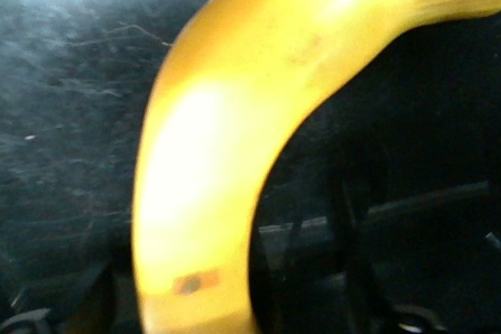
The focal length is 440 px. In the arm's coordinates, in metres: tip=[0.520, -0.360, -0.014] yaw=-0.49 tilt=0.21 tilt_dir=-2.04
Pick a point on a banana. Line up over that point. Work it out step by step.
Banana: pixel (233, 169)
Going straight down, the gripper lands at: (231, 271)
Error right in the image ≈ 0.005 m
Error up in the image ≈ 0.063 m
Image right, in the arm's axes = (cos(yaw), sin(yaw)) = (cos(-0.49), sin(-0.49)) = (0.882, -0.471)
Image up, in the arm's axes = (-sin(yaw), cos(yaw)) = (0.471, 0.882)
Move = error right * image right + error up * image up = 0.005 * (0.882, -0.471) + 0.063 * (0.471, 0.882) = (0.034, 0.053) m
Goal = tip + move = (0.520, -0.360) + (0.034, 0.053) = (0.554, -0.307) m
Distance to move = sqrt(0.034^2 + 0.053^2) = 0.063 m
Lined up already (within 0.02 m)? 0.063 >= 0.02, so no
